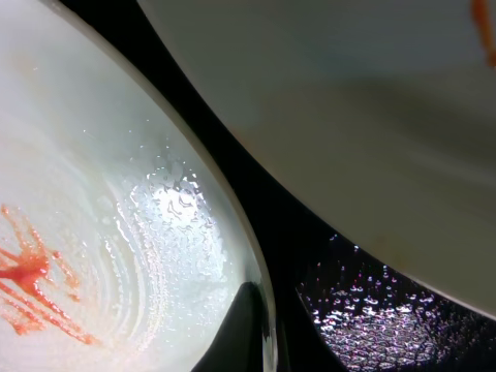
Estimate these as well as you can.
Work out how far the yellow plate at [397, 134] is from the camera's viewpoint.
~0.071 metres
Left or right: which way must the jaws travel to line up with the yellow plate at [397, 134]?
right
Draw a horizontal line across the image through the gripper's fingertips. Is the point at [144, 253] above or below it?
above
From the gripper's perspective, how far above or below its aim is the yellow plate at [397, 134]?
up by 0.051 metres
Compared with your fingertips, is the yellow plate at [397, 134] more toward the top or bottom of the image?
top
